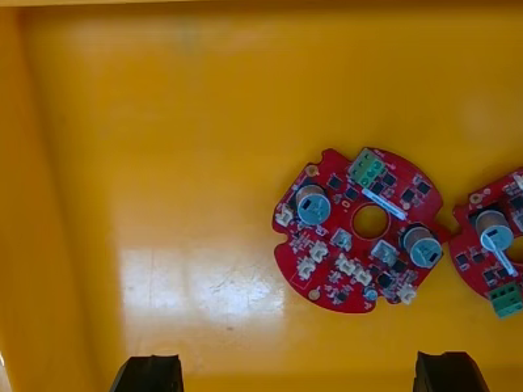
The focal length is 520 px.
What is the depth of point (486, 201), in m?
0.268
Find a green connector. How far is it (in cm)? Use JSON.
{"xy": [505, 302], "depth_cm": 28.5}
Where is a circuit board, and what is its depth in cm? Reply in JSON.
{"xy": [327, 258], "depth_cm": 27.0}
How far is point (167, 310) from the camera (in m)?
0.298
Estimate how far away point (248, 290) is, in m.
0.293
